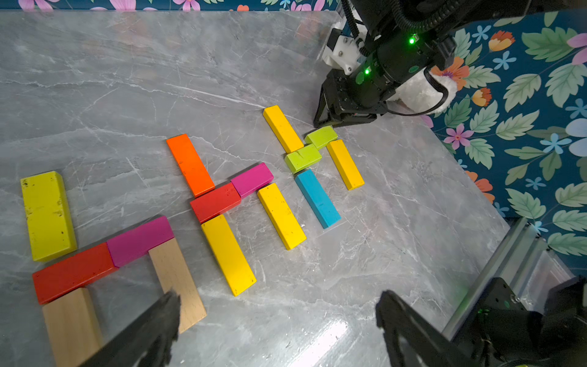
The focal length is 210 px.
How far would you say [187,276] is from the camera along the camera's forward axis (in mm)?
231

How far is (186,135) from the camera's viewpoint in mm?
298

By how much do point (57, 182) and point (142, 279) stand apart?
0.140m

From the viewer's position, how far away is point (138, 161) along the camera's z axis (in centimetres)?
27.7

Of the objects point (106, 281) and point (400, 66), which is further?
point (400, 66)

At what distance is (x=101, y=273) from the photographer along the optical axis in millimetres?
210

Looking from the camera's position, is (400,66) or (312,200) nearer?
(400,66)

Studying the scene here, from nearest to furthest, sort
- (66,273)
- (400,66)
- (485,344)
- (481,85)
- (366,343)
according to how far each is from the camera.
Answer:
(66,273) < (400,66) < (366,343) < (485,344) < (481,85)

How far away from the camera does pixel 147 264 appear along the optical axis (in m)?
0.235

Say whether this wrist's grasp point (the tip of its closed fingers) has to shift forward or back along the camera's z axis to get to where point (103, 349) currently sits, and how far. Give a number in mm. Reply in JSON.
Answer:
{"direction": "back", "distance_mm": 39}

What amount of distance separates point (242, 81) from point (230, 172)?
19.1 centimetres

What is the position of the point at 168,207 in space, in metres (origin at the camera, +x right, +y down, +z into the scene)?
(-0.149, 0.028, 0.266)

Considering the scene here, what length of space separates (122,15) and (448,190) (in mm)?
726

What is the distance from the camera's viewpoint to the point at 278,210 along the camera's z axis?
0.294m

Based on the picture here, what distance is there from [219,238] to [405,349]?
0.217 m

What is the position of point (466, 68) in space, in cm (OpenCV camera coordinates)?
(44.5, -26.3, 49.7)

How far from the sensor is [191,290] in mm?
227

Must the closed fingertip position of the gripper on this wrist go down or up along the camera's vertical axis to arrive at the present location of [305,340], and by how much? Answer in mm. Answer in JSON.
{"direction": "down", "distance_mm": 128}

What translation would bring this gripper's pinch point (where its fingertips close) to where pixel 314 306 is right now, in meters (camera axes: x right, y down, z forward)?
(0.040, 0.100, 0.175)

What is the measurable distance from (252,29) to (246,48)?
6.9 cm

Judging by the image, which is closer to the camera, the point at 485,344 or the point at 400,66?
the point at 400,66

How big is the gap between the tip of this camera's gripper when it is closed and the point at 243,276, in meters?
0.168

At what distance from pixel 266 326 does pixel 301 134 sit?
288 millimetres

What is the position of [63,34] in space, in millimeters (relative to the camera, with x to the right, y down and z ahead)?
(-348, -223, 323)

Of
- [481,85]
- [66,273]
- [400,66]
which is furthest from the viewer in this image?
[481,85]

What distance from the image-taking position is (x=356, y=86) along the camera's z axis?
0.299 meters

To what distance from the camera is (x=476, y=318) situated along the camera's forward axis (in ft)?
1.057
